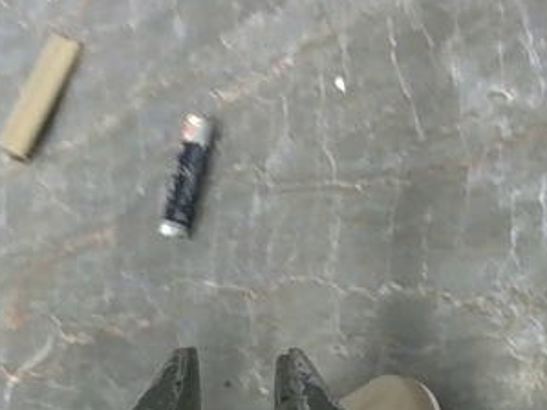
(1) Does pixel (343, 396) lie beyond 0.1 m of the camera? Yes or no?
Solution: Yes.
(2) Does pixel (341, 172) lie beyond 0.39 m of the camera? Yes or no?
Solution: No.
(3) Does pixel (408, 118) lie beyond 0.15 m of the camera? Yes or no?
Solution: Yes.
(4) Does pixel (117, 376) lie beyond 0.5 m of the camera? Yes or no?
Solution: No.
